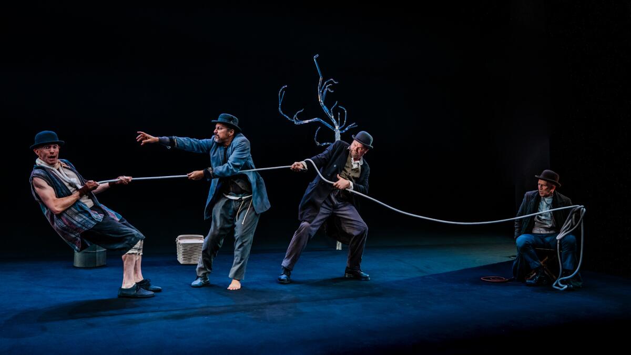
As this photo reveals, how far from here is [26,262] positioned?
5559 mm

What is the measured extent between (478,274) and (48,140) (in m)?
3.93

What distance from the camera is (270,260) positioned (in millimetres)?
6027

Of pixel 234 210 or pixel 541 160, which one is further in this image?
pixel 541 160

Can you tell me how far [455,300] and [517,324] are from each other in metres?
0.68

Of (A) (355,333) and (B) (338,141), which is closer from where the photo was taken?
(A) (355,333)

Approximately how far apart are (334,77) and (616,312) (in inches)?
189

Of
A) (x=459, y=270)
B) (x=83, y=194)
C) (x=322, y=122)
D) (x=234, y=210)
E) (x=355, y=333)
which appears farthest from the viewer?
(x=322, y=122)

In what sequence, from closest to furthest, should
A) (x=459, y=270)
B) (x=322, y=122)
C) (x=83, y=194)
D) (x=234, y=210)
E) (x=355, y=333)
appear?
(x=355, y=333), (x=83, y=194), (x=234, y=210), (x=459, y=270), (x=322, y=122)

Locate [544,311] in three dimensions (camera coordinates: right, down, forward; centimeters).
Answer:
(159, 93, 379)

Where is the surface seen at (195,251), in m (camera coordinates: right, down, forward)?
(-1.24, 0.76, 5.61)

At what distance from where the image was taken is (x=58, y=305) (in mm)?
3727

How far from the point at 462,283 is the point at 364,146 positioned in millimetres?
1496

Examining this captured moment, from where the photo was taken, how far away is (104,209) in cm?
396

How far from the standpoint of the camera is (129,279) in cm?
393

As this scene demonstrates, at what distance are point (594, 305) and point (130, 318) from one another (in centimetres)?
328

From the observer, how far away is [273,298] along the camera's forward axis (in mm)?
4039

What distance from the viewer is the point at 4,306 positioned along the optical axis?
369 centimetres

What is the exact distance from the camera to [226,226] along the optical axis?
4.46 meters

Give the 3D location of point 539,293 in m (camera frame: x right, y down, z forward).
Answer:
(1.81, 0.94, 4.39)

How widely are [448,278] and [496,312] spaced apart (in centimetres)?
135

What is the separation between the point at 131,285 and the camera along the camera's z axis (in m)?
3.92
